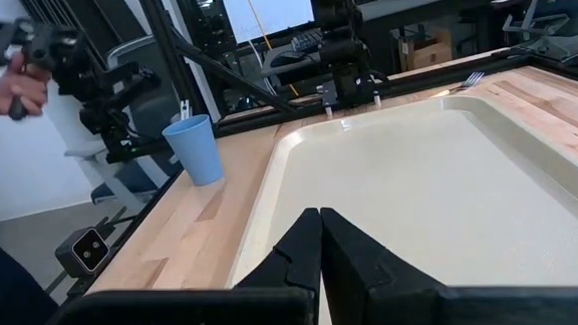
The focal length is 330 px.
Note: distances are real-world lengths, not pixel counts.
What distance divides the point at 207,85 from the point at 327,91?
0.325 metres

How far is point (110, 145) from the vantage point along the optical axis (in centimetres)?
85.1

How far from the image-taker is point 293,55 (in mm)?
1087

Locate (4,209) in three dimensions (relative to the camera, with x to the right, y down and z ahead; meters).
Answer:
(-2.534, 0.416, 2.890)

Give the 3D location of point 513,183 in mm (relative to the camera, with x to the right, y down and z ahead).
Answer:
(250, 23, 357)

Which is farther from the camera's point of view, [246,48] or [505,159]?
[246,48]

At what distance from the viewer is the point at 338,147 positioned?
1.825 ft

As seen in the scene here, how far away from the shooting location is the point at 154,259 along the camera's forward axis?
421mm

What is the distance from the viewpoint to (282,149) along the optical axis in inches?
22.67

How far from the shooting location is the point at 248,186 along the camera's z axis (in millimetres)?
532

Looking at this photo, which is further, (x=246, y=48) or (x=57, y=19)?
(x=246, y=48)

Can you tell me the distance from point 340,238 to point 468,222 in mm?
300

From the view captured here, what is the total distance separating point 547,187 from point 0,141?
11.162ft

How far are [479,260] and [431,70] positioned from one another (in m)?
0.595

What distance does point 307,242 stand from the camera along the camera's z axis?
78 mm

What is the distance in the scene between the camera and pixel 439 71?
29.56 inches

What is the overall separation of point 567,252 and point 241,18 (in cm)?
341.9

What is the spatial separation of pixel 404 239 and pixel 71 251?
1.234 feet

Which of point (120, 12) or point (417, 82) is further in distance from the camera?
point (120, 12)

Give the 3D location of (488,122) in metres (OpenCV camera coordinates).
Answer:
(0.293, -0.058, 0.474)

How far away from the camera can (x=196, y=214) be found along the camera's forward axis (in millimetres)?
498

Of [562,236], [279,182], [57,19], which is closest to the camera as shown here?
[562,236]

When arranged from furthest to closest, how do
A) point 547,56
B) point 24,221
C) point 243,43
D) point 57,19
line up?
point 243,43 → point 24,221 → point 57,19 → point 547,56
